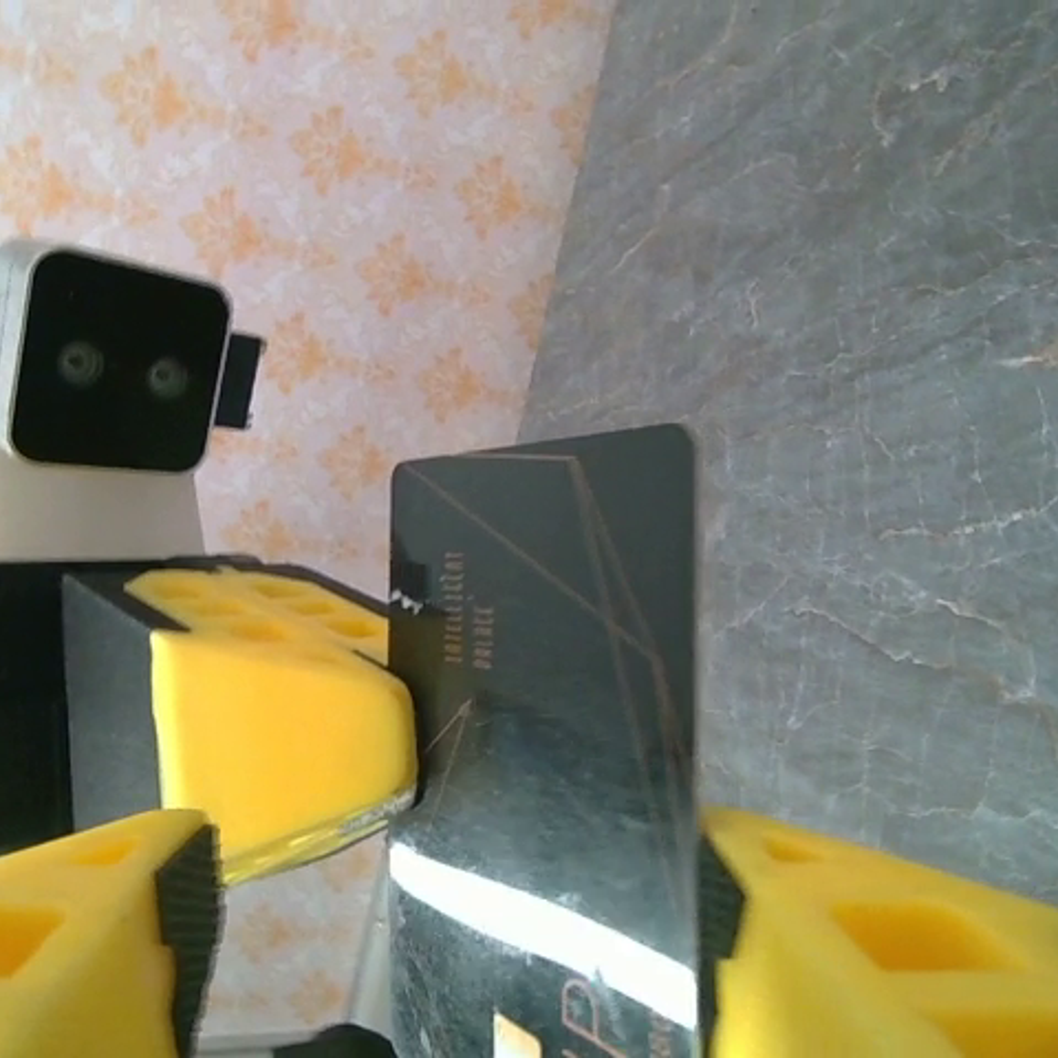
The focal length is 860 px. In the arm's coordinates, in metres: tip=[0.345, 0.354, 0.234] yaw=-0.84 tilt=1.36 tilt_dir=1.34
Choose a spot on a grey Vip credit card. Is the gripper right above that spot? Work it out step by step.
Grey Vip credit card: at (543, 858)
Where the gripper would land: (561, 851)
Error right in the picture ≈ -0.004 m
Error up in the picture ≈ 0.000 m
Picture right, in the arm's axes = (cos(yaw), sin(yaw)) = (cos(-0.84), sin(-0.84)) = (0.667, -0.745)
Picture up, in the arm's axes = (-sin(yaw), cos(yaw)) = (0.745, 0.667)
Move = error right × picture right + error up × picture up = -0.004 × (0.667, -0.745) + 0.000 × (0.745, 0.667) = (-0.003, 0.003) m
New position = tip + move = (0.345, 0.354) + (-0.003, 0.003) = (0.342, 0.357) m
Distance to move = √((-0.003)² + 0.003²) = 0.004 m
Lined up (within 0.02 m)? 0.004 < 0.02, so yes
